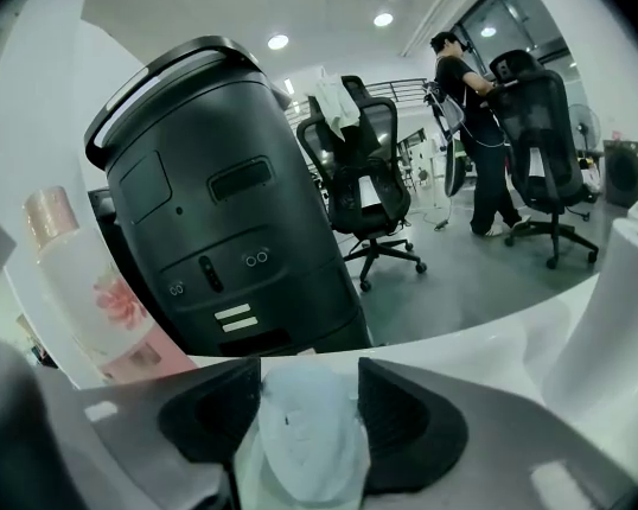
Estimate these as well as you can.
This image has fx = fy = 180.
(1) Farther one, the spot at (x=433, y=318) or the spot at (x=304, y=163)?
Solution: spot at (x=433, y=318)
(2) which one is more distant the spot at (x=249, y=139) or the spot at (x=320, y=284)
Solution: spot at (x=320, y=284)
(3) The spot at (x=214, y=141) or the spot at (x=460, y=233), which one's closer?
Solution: spot at (x=214, y=141)
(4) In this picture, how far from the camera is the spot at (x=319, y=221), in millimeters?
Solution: 402
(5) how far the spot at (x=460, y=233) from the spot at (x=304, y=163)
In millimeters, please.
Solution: 1611
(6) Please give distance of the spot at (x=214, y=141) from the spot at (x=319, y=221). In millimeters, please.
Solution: 274
